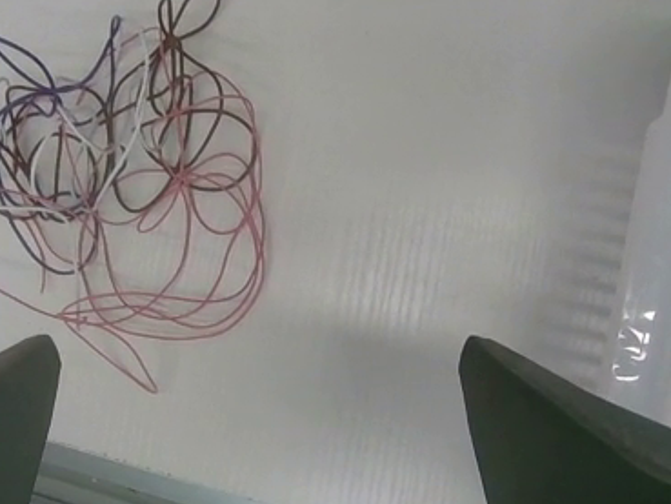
I need the actual distance from pixel x=548, y=186 to pixel x=104, y=113, not the on-screen one. Tell me briefly.
The actual distance between pixel x=548, y=186 and pixel x=104, y=113 is close to 9.1 in.

I need the actual distance from pixel x=113, y=244 to pixel x=617, y=97, not the on-screen one. Tell me briefly.
The actual distance between pixel x=113, y=244 and pixel x=617, y=97 is close to 10.2 in.

I need the actual distance from pixel x=306, y=166 to pixel x=66, y=155, not the on-screen one. Tell me briefly.
The actual distance between pixel x=306, y=166 and pixel x=66, y=155 is close to 5.3 in.

